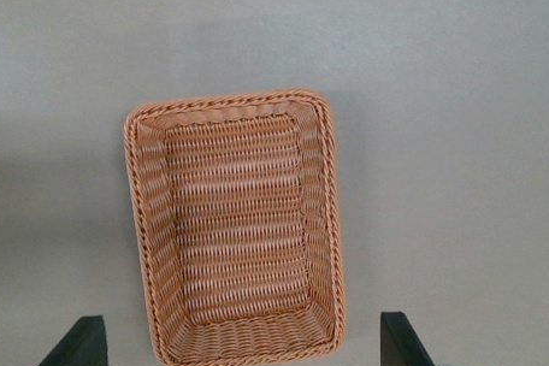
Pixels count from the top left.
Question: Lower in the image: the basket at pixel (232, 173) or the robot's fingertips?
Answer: the robot's fingertips

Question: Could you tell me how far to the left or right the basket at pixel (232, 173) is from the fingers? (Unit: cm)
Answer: left 3.9 cm

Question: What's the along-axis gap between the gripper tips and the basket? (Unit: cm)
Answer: about 43.6 cm

